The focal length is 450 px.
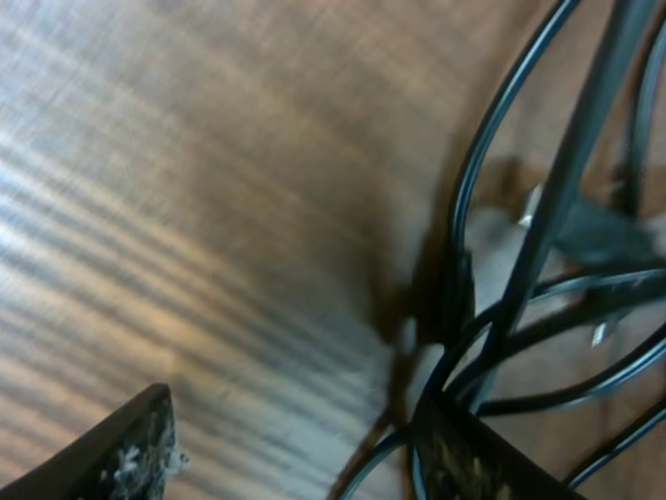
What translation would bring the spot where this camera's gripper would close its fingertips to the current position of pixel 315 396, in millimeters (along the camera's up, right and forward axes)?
(-2, 3, 16)

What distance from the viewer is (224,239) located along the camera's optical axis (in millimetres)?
92

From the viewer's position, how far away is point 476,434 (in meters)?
0.073

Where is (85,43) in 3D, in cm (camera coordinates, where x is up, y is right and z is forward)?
(3.6, -4.3, 7.4)

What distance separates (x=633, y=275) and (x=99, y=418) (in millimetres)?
132

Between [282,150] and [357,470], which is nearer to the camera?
[282,150]

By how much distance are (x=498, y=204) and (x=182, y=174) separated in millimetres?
69

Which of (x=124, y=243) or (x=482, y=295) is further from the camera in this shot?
(x=482, y=295)

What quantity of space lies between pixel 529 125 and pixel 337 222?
4.6cm

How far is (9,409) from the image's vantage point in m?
0.094

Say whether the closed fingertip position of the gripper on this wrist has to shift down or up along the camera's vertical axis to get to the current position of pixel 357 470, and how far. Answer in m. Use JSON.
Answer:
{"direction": "down", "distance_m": 0.025}

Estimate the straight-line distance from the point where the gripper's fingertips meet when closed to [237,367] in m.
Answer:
0.018

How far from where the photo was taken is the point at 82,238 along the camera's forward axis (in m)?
0.085

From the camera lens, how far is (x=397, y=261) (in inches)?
4.05

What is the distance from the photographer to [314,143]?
0.293 feet

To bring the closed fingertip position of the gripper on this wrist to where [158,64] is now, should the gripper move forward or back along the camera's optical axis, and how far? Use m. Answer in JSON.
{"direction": "back", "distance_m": 0.017}

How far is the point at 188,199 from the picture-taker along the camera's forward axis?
0.087 meters

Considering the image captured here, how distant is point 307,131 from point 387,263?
0.113ft

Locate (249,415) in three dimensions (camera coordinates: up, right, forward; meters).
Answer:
(-0.041, -0.021, 0.109)

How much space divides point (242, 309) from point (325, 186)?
0.032m

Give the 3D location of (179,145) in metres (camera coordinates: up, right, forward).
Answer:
(0.020, -0.029, 0.083)

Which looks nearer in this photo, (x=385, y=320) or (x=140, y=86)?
(x=140, y=86)

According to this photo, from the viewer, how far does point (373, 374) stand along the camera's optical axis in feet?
0.368

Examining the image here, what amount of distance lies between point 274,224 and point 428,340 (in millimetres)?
49

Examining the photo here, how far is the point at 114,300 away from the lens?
9.1 centimetres
